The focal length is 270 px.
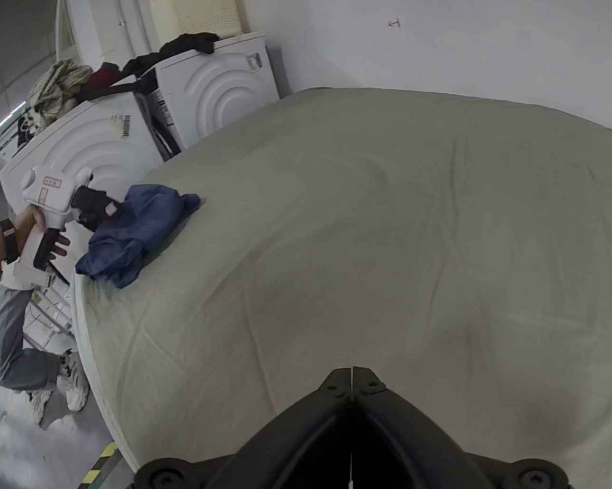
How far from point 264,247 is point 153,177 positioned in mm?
596

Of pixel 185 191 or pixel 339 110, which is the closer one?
pixel 185 191

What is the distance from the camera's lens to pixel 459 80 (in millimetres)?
741

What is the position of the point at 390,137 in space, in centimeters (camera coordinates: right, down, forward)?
(15.7, -21.0, 47.5)

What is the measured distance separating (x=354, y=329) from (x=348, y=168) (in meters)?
0.277

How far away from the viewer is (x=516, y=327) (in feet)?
0.531

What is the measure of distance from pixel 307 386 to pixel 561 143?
0.623 m

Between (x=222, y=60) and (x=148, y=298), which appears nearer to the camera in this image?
(x=148, y=298)

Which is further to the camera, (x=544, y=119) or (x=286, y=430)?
(x=544, y=119)

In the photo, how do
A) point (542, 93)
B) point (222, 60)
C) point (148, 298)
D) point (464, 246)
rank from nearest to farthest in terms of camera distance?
point (464, 246)
point (148, 298)
point (542, 93)
point (222, 60)

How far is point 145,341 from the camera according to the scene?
0.879ft

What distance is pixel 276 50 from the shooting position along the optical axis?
1.178 metres

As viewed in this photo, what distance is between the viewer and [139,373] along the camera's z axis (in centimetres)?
23.8

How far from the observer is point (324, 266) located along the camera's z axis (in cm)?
27.2

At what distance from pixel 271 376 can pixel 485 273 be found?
0.688ft

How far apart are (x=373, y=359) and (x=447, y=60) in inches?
40.34

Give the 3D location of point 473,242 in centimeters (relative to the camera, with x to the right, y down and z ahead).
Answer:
(17.0, -0.4, 23.7)

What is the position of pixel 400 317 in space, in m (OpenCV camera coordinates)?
(0.077, 0.060, 0.206)

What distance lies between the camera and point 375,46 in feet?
2.850

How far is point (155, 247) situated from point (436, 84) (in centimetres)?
102.5

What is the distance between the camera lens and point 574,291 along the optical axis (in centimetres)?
15.8

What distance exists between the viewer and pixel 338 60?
1016mm

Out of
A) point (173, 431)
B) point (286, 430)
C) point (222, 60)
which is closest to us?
point (286, 430)
